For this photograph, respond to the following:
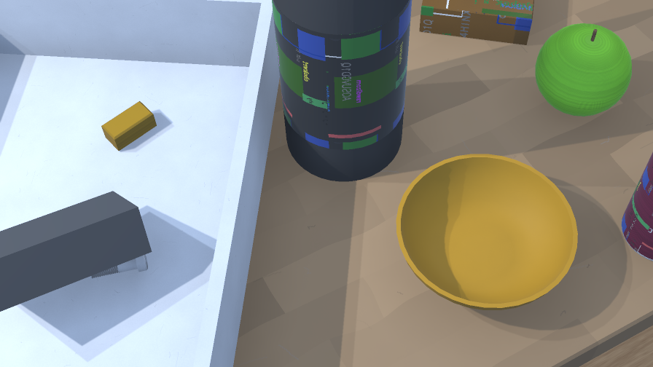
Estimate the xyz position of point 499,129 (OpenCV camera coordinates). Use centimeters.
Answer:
(13.2, -4.1, 68.1)

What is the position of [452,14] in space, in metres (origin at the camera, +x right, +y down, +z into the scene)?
(0.100, -0.135, 0.715)

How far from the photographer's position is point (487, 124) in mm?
684

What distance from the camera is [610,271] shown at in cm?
61.0

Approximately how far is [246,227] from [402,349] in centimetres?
13.0

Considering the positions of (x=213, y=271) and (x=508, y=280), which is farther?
(x=508, y=280)

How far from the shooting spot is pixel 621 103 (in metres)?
0.69

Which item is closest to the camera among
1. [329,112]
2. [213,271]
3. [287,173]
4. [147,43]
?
[213,271]

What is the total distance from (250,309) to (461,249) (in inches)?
5.94

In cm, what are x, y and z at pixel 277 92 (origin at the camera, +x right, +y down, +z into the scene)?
(-3.9, -7.2, 70.7)

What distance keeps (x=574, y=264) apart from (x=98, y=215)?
321 mm

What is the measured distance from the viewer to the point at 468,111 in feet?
2.27

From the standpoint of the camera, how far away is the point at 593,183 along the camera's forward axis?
2.135 feet

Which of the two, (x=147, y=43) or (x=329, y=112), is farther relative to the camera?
(x=147, y=43)

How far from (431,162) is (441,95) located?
6.6cm

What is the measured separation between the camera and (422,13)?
0.72 meters

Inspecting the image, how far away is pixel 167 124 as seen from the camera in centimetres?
68.8

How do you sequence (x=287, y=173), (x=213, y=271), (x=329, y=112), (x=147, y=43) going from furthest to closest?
(x=147, y=43) → (x=287, y=173) → (x=329, y=112) → (x=213, y=271)

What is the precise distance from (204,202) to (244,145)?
8.1cm

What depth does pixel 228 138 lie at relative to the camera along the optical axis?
0.68 metres

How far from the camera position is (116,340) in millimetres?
588

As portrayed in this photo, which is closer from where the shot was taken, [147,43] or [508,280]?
[508,280]

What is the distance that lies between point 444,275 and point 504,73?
19.3 centimetres
